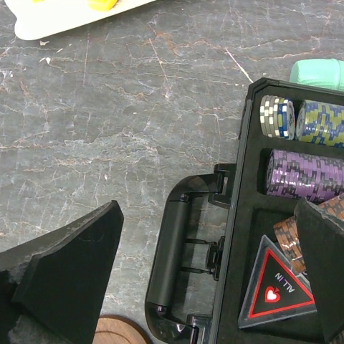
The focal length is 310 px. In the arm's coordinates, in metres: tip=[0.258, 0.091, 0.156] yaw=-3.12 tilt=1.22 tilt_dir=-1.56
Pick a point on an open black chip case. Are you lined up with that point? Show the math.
Open black chip case: at (246, 215)
Where the gripper would land if lowered straight down: (206, 241)
Error right in the picture ≈ 0.031 m
Error up in the picture ≈ 0.015 m
Picture right, in the arm's axes = (cos(yaw), sin(yaw)) = (cos(-3.12), sin(-3.12)) = (-1.000, -0.022)
Picture up, in the arm's axes = (-sin(yaw), cos(yaw)) = (0.022, -1.000)
Move = error right × picture right + error up × picture up = 0.031 × (-1.000, -0.022) + 0.015 × (0.022, -1.000) = (-0.031, -0.016) m
Target = tip + move = (0.258, 0.091) + (-0.031, -0.016) = (0.227, 0.075) m
Length of the move = √((-0.031)² + (-0.016)²) = 0.035 m
Lined up (within 0.02 m)? 0.035 ≥ 0.02, so no
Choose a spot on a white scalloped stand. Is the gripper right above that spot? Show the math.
White scalloped stand: at (52, 21)
Where the gripper would land if lowered straight down: (206, 241)
Error right in the picture ≈ -0.176 m
Error up in the picture ≈ 0.244 m
Picture right, in the arm's axes = (cos(yaw), sin(yaw)) = (cos(-3.12), sin(-3.12)) = (-1.000, -0.022)
Picture up, in the arm's axes = (-sin(yaw), cos(yaw)) = (0.022, -1.000)
Move = error right × picture right + error up × picture up = -0.176 × (-1.000, -0.022) + 0.244 × (0.022, -1.000) = (0.181, -0.240) m
Target = tip + move = (0.258, 0.091) + (0.181, -0.240) = (0.439, -0.149) m
Length of the move = √(0.181² + (-0.240)²) = 0.301 m
Lined up (within 0.02 m)? 0.301 ≥ 0.02, so no
